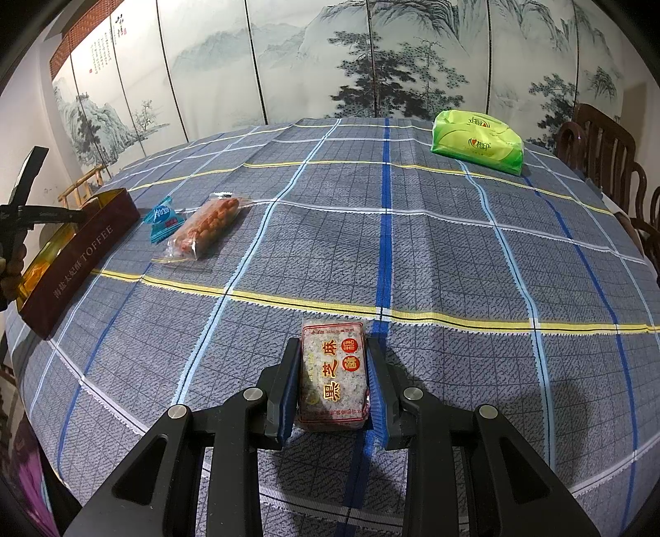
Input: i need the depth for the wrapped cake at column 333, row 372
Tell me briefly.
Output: It's 98 mm away.
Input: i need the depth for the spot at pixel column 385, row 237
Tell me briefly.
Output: It's 188 mm away.
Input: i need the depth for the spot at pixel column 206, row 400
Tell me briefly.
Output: It's 114 mm away.
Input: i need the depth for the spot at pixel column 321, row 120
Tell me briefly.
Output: It's 490 mm away.
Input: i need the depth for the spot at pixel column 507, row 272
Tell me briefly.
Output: It's 154 mm away.
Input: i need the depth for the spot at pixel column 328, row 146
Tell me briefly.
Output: It's 349 mm away.
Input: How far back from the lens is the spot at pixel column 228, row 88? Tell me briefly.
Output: 844 mm, roughly.
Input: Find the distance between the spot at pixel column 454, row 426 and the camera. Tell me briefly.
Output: About 60 mm from the camera.
